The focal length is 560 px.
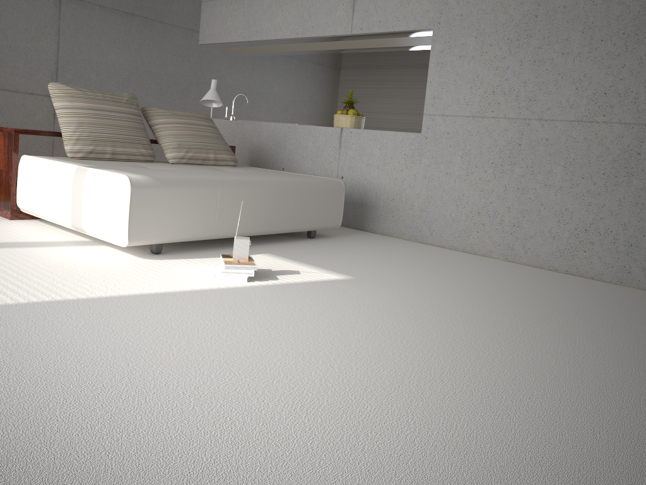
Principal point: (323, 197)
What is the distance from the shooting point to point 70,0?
22.4 feet

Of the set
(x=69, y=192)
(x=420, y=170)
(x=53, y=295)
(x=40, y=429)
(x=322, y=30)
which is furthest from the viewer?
(x=322, y=30)

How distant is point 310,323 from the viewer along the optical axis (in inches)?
101

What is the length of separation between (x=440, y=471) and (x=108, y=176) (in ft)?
9.04

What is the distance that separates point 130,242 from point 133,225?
0.11m

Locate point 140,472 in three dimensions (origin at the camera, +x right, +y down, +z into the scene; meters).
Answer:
(-0.44, 0.65, 1.33)

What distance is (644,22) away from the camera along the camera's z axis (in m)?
4.01

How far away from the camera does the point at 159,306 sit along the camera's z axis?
2.59 meters

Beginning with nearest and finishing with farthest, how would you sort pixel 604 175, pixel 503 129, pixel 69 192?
pixel 69 192 < pixel 604 175 < pixel 503 129

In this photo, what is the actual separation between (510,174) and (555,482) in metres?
3.46

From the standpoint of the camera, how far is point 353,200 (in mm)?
5698

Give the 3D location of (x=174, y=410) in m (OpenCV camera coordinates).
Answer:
(-0.44, 0.63, 1.64)

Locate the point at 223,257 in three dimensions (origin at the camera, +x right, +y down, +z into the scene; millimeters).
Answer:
(-592, 354, 3325)

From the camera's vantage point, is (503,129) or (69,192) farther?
(503,129)

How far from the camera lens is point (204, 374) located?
191 cm

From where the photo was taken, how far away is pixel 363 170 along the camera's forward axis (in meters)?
5.61

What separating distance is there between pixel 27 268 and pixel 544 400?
263 centimetres

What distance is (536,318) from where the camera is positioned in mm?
3003

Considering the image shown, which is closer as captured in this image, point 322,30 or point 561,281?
point 561,281

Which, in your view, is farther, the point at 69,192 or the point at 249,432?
the point at 69,192

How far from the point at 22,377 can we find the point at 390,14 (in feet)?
15.1

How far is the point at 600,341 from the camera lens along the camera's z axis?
270 centimetres

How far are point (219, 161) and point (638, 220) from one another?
3.56 m
